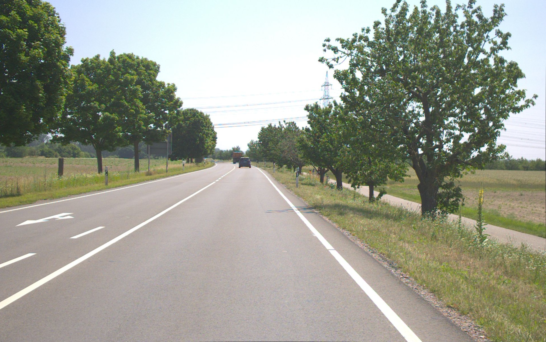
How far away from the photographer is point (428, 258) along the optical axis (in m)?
14.9

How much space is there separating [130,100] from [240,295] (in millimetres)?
56172

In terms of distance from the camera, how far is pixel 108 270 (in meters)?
13.1

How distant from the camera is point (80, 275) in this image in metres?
12.6

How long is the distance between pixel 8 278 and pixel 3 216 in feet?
40.5

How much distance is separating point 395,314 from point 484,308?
90 cm

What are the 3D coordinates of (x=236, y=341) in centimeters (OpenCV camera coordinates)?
(-29, 143, 810)

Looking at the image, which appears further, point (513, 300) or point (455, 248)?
point (455, 248)

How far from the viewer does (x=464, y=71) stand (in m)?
29.0

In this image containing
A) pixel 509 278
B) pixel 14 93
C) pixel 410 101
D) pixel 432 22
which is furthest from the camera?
pixel 14 93

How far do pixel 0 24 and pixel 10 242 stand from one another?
744 inches

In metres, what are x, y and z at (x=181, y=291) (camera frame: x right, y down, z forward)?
(-1.01, 1.39, 11.03)

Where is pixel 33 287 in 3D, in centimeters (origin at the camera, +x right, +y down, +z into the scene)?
(-275, 138, 1126)

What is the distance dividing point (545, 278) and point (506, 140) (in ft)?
51.5

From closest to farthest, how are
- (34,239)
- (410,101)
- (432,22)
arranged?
(34,239)
(432,22)
(410,101)

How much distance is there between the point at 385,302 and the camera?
10.3m

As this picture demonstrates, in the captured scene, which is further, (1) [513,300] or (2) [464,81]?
(2) [464,81]

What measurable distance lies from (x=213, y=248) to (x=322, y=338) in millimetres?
8005

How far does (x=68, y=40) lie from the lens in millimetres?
35862

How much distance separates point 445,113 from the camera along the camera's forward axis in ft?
88.8

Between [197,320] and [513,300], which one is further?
[513,300]

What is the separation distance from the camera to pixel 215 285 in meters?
11.6

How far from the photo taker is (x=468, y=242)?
1868 centimetres
